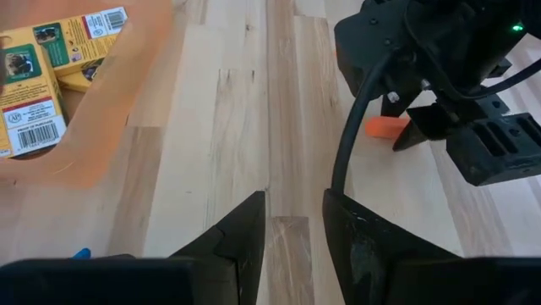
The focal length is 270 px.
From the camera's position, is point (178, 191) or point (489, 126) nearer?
point (489, 126)

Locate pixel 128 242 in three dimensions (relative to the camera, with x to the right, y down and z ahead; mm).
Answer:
(-112, 68, 212)

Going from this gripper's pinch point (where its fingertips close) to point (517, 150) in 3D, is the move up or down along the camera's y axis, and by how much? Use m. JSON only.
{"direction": "up", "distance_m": 0.022}

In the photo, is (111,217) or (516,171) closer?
(516,171)

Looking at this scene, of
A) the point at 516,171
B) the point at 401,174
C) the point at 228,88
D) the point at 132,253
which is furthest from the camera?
the point at 228,88

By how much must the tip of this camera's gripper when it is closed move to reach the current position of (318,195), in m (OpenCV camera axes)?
(0.031, 0.016, 0.134)

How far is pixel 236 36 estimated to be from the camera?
0.327 meters

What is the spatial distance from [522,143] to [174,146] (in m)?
0.253

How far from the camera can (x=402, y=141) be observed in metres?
0.245

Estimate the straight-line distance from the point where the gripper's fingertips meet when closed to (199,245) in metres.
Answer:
0.053

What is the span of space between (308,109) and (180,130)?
0.130 m

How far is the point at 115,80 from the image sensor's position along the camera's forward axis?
0.229m

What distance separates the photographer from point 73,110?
25.9 cm

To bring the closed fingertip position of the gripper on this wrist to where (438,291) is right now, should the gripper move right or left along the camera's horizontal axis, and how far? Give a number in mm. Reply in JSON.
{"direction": "right", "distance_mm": 17}

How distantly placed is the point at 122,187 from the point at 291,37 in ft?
0.820

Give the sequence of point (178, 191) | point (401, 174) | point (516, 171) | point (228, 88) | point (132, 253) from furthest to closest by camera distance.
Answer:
point (228, 88), point (401, 174), point (178, 191), point (132, 253), point (516, 171)

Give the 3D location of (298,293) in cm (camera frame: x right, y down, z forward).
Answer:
(2.0, 10.4, 20.6)

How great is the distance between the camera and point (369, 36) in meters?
0.163

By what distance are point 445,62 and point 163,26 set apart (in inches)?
11.22

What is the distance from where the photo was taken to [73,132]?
18.3cm

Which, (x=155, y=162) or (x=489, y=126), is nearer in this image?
(x=489, y=126)

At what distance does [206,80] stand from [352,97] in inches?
6.25

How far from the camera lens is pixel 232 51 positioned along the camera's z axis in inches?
12.43

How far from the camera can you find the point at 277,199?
0.782 feet

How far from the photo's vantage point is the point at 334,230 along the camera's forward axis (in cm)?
9.2

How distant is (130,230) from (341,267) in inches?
7.40

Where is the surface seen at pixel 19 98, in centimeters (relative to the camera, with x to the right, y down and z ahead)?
(-22.0, -4.9, 23.6)
